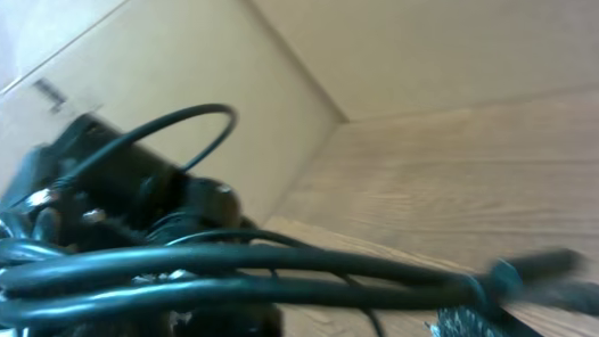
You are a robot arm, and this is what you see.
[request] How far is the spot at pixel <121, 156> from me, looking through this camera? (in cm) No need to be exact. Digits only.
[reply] 22
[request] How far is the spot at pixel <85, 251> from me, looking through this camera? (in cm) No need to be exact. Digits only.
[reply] 15
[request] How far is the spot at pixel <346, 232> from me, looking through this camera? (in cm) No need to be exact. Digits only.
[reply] 79
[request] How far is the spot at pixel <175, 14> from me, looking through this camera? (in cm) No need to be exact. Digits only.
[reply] 96
